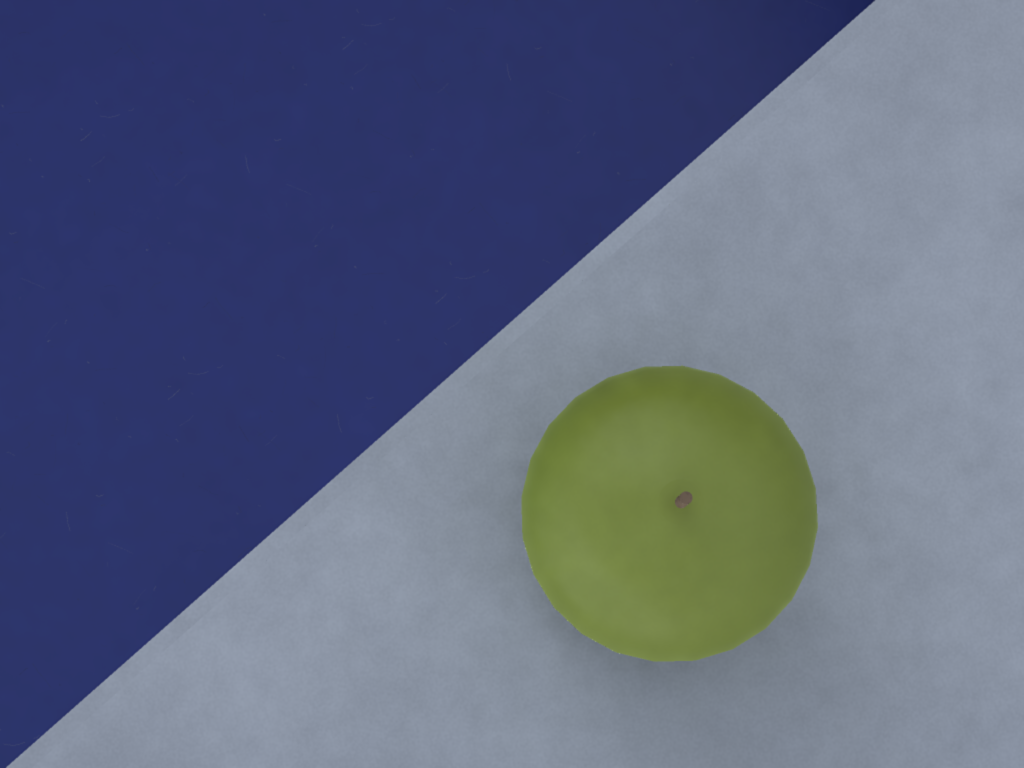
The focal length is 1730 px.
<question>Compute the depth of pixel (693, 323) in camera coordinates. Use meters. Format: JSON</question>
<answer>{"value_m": 0.411}</answer>
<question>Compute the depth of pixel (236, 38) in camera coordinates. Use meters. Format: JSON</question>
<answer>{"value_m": 1.062}</answer>
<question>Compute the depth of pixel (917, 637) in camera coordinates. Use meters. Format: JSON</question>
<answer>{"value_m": 0.400}</answer>
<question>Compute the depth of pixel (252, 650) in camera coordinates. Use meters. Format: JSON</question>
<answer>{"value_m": 0.400}</answer>
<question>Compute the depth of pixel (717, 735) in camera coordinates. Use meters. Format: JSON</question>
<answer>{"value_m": 0.397}</answer>
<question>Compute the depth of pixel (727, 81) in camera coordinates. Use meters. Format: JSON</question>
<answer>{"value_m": 1.058}</answer>
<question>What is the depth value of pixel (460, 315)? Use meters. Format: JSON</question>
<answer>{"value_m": 1.036}</answer>
